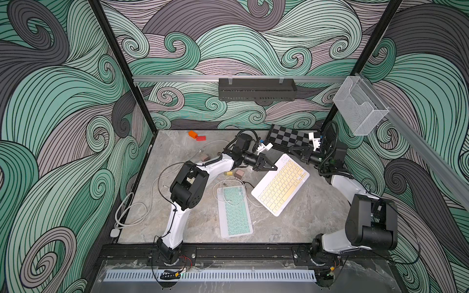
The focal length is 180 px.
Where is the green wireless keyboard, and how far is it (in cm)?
(235, 219), 85.0 cm
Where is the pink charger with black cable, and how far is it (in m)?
(239, 174), 0.993 m
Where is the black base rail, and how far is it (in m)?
(369, 255), 0.762 m
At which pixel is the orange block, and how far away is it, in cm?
(191, 133), 121.0 cm
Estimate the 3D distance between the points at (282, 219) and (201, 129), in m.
0.766
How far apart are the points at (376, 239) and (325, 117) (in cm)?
91.2
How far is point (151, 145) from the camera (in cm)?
118.9
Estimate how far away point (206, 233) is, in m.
0.815
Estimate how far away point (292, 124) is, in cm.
125.5
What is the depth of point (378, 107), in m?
0.778
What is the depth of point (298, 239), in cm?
79.5
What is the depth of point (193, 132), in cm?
123.5
